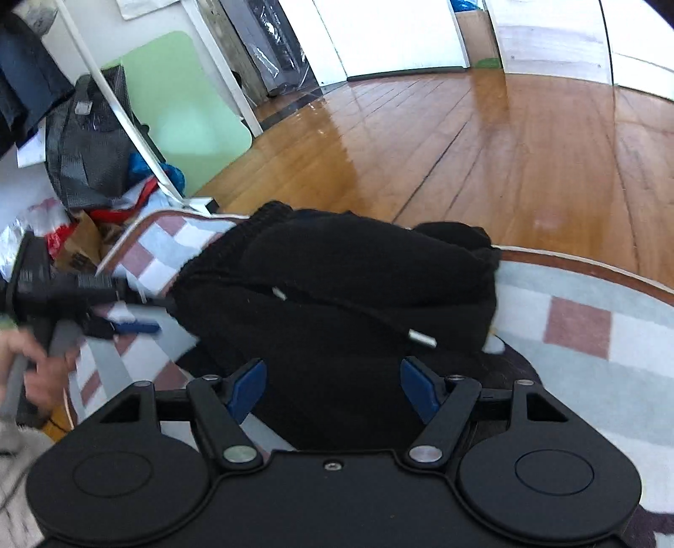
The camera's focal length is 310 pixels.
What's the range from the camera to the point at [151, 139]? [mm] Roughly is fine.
827 mm.
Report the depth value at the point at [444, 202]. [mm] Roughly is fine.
434 mm.
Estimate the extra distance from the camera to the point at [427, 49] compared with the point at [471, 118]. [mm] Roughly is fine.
464 mm.
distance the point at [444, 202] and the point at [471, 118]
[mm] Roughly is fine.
390 mm.
